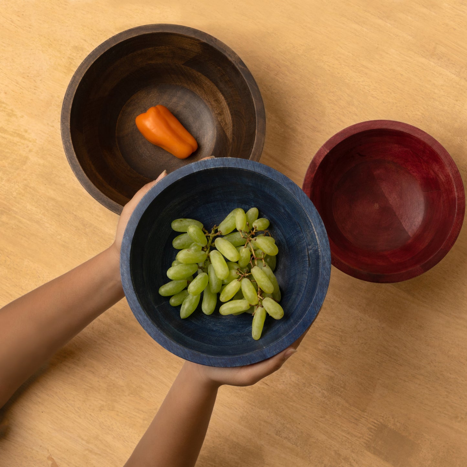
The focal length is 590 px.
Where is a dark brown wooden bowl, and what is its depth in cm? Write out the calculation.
Position in the image: (151, 84)
Edges: (62, 140), (250, 73)
Apparent span = sqrt((250 - 62)^2 + (140 - 73)^2) = 200 px
Real span: about 27.9 cm
Depth = focal length * real span / apparent span = 590 * 27.9 / 200 = 82.3 cm
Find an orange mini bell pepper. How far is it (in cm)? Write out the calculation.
Position in the image: (166, 132)
Edges: (141, 113), (192, 152)
Apparent span = sqrt((192 - 141)^2 + (152 - 113)^2) = 64 px
Real span: about 9.1 cm
Depth = focal length * real span / apparent span = 590 * 9.1 / 64 = 83.9 cm
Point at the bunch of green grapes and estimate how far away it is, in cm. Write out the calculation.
Position in the image: (226, 268)
Edges: (173, 244), (280, 291)
Apparent span = sqrt((280 - 173)^2 + (291 - 244)^2) = 117 px
Real span: about 14.0 cm
Depth = focal length * real span / apparent span = 590 * 14.0 / 117 = 70.6 cm
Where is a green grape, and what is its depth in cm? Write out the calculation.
Position in the image: (272, 282)
Edges: (266, 265), (280, 301)
Apparent span = sqrt((280 - 266)^2 + (301 - 265)^2) = 39 px
Real span: about 4.6 cm
Depth = focal length * real span / apparent span = 590 * 4.6 / 39 = 69.6 cm
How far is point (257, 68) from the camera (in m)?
0.864
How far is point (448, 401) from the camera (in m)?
0.859
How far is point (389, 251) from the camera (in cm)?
82.7
